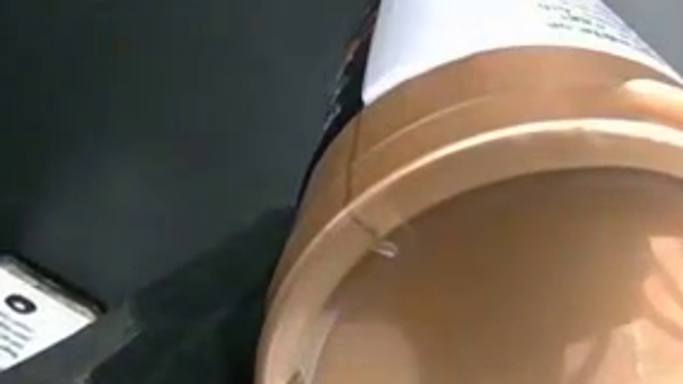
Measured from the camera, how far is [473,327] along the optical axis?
0.08m

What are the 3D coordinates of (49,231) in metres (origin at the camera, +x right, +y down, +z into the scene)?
(-0.097, 0.012, 0.282)

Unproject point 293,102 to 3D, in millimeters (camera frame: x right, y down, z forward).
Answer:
(-15, -29, 253)

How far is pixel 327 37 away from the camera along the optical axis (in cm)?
24.3

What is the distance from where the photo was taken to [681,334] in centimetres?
7.8

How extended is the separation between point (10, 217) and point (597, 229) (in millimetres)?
247

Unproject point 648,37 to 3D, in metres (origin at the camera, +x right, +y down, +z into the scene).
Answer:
(0.095, -0.048, 0.229)

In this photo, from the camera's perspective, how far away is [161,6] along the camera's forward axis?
247mm

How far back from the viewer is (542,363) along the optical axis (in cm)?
8.1

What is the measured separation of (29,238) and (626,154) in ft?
0.83

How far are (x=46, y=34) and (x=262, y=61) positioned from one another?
0.222ft

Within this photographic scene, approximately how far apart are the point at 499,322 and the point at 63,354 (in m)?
0.04

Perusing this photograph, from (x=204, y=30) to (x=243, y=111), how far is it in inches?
1.11

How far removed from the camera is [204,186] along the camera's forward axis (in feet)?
0.88

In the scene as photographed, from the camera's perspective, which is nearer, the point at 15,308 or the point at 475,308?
the point at 475,308

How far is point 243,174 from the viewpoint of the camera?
0.27 meters

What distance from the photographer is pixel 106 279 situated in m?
0.29

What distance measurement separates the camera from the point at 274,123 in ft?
0.84

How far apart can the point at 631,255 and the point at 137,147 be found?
21.4 centimetres
